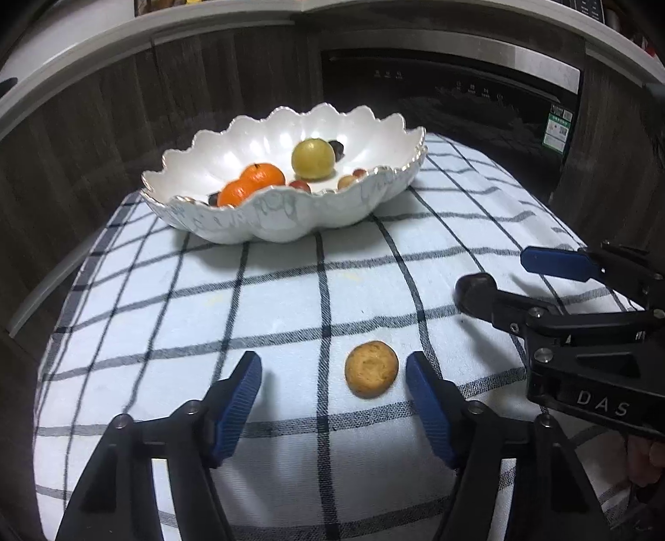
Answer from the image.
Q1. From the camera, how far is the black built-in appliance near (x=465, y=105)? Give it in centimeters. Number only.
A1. 39.5

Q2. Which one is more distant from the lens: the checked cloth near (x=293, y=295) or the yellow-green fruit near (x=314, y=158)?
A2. yellow-green fruit

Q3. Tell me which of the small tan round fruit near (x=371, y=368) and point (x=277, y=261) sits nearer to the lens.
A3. small tan round fruit near (x=371, y=368)

